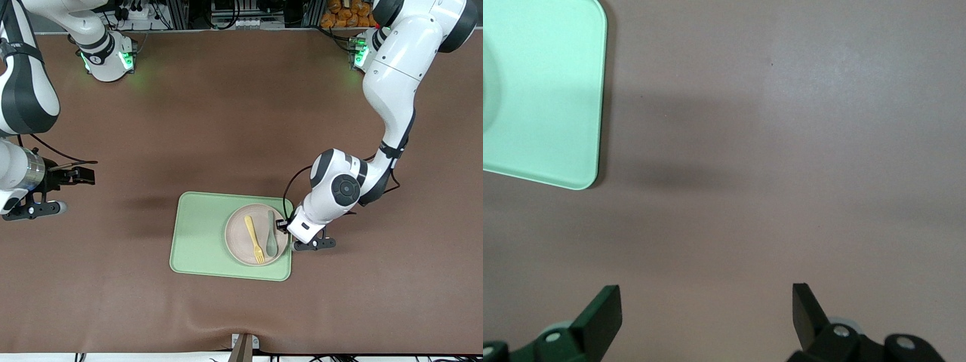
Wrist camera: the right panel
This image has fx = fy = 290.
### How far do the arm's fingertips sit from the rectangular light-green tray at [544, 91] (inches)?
15.3 inches

